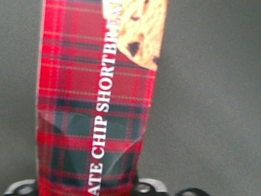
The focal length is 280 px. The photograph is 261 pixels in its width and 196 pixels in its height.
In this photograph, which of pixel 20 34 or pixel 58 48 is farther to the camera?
pixel 20 34

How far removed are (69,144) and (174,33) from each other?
11.0 cm

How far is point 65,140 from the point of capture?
0.317ft

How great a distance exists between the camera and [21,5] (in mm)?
159

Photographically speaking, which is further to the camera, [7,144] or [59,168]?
[7,144]

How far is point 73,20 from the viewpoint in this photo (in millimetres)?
87

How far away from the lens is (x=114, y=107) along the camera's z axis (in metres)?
0.096

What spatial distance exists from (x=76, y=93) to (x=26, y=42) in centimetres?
9.2

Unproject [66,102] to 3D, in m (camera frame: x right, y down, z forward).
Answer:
(-0.022, 0.002, 0.094)

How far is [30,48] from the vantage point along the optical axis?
0.166 m

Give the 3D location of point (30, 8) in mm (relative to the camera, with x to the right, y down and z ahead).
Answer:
(-62, -55, 161)

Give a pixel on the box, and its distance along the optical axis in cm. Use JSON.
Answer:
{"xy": [94, 115], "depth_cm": 9.5}

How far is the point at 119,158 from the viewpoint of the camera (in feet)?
0.332

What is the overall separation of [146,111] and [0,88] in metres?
0.112

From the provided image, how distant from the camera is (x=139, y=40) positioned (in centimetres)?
9.2

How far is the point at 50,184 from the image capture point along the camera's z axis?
4.04 inches

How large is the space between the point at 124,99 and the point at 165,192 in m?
0.053

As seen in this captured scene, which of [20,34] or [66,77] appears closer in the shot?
[66,77]
